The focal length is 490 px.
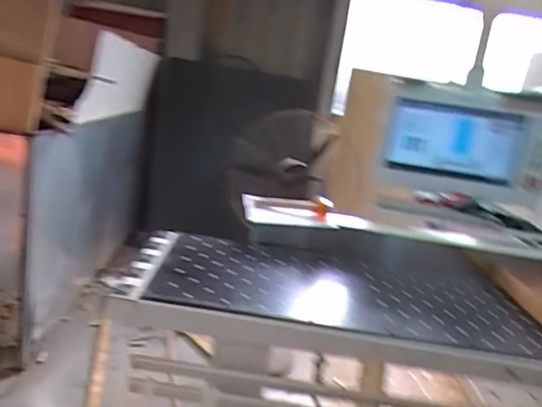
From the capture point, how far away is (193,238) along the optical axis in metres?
1.72

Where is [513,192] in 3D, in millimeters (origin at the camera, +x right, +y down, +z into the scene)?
(880, -41, 1821)

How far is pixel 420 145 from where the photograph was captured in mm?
1855

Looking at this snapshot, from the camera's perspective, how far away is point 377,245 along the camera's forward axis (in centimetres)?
179.4

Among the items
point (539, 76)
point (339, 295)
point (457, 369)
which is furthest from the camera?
point (539, 76)

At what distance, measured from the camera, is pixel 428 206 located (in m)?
1.87

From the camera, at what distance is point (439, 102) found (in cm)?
176.7

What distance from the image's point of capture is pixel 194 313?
1.26m

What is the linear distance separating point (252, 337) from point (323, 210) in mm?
666

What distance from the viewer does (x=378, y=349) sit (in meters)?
1.24

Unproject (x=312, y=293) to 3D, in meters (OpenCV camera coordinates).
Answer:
(0.137, 0.299, 1.647)

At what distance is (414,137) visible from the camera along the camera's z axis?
1.83m

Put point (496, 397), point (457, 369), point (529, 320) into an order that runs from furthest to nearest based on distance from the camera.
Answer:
point (496, 397)
point (529, 320)
point (457, 369)

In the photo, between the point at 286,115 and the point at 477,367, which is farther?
the point at 286,115

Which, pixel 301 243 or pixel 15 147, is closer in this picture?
pixel 301 243

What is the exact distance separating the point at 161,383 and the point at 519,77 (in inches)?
81.09

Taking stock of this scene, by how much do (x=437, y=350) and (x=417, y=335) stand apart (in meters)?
0.07

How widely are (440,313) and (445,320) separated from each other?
23mm

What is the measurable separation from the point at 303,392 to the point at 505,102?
1226 millimetres

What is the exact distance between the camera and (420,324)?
1.34 m

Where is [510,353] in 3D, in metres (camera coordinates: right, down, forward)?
(0.619, 0.387, 1.297)

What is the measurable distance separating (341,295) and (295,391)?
1.418 feet

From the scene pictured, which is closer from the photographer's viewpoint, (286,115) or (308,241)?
(308,241)
